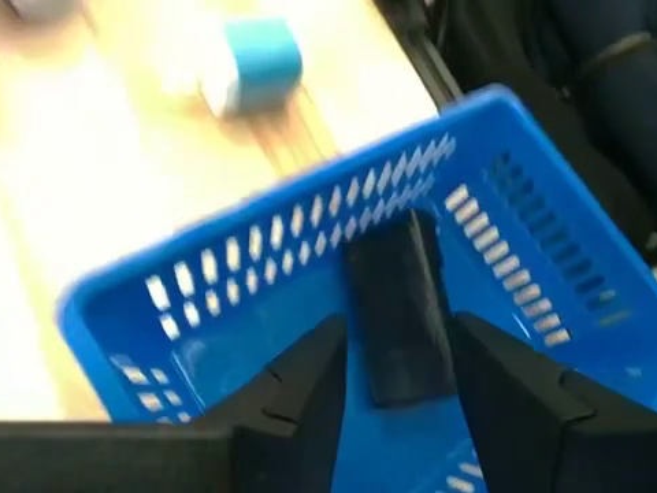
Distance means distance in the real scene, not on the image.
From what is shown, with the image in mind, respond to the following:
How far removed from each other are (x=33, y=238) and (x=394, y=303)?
12.0 cm

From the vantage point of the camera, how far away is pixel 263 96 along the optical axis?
175mm

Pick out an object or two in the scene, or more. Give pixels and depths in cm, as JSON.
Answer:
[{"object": "blue basket", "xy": [264, 247], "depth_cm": 12.6}]

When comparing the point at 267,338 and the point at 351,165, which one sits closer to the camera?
the point at 351,165

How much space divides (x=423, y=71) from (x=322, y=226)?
13.2 cm

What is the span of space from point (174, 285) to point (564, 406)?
0.289 ft

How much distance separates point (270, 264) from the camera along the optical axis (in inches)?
5.60

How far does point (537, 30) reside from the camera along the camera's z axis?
19.88 inches

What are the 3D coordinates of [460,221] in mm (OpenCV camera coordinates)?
(57, -11, 187)

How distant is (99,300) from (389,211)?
107mm

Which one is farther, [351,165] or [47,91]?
[47,91]

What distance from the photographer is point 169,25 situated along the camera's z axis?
0.643 feet

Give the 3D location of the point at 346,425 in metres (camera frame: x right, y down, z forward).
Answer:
(0.007, 0.061, 0.152)

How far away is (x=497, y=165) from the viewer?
6.37 inches

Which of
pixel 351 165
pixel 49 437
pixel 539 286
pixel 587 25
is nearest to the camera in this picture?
pixel 49 437

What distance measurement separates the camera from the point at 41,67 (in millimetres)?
173

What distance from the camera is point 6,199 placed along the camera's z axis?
0.498 ft

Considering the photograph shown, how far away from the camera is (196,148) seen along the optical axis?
0.18 meters
